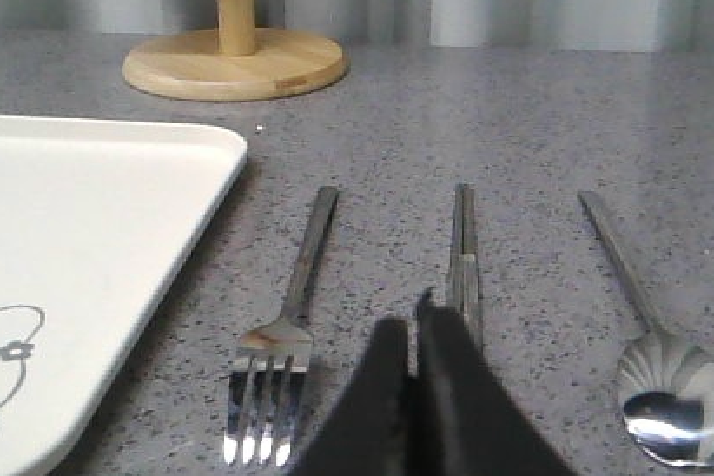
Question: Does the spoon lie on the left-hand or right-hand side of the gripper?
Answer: right

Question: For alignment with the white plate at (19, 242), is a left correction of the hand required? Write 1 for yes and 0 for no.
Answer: 1

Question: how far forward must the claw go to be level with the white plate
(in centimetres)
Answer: 21.8 centimetres

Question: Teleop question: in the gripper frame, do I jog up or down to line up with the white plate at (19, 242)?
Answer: down

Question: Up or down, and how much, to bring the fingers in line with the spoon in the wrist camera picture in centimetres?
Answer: down by 9.5 centimetres

